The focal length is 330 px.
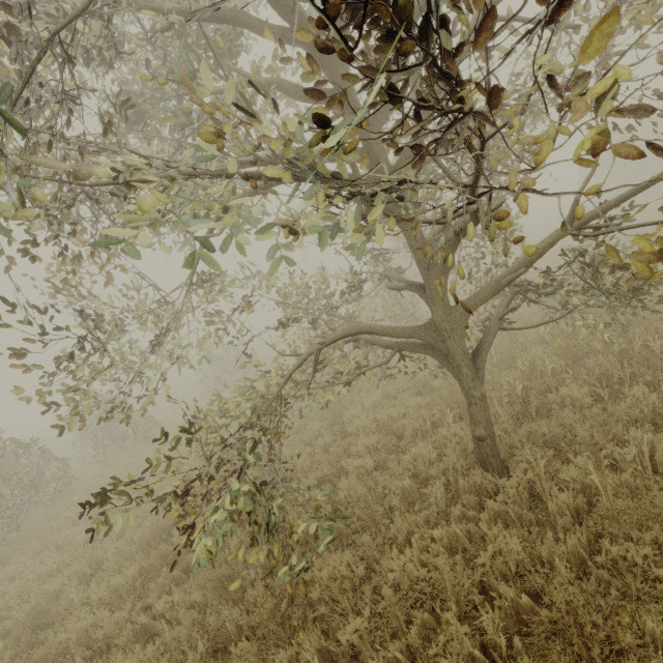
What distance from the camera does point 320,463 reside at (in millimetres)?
6770

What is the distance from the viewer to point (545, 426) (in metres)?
4.47

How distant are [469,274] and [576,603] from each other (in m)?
4.55

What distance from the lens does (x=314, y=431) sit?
26.3 ft

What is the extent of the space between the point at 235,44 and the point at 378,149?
9.72 ft

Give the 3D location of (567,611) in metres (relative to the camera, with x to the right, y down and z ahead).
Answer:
(1.87, 2.23, 2.64)

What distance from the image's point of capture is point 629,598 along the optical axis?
2910 mm

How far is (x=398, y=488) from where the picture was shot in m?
5.01

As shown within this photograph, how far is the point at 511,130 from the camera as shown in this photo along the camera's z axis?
1.13 metres

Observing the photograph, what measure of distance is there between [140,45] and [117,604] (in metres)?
7.55

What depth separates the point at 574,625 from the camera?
2.62 meters

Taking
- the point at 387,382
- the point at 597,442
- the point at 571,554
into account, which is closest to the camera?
the point at 571,554

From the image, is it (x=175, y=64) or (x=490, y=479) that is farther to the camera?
(x=175, y=64)

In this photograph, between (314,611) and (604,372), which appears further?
(604,372)

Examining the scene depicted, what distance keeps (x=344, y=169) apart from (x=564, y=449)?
4.62 meters

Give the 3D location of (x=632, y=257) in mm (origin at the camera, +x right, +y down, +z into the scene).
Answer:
(1021, -251, 1125)

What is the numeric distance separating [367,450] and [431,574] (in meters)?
2.93

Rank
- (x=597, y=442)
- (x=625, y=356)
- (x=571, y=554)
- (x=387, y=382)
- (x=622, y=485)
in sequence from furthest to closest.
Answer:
(x=387, y=382) > (x=625, y=356) > (x=597, y=442) > (x=622, y=485) > (x=571, y=554)

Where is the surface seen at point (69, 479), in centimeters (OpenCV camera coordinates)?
(-943, 532, 1195)

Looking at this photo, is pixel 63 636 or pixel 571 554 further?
pixel 63 636

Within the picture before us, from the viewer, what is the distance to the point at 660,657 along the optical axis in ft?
7.15

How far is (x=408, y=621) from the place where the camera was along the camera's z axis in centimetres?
348

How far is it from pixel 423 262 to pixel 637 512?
3.21 m
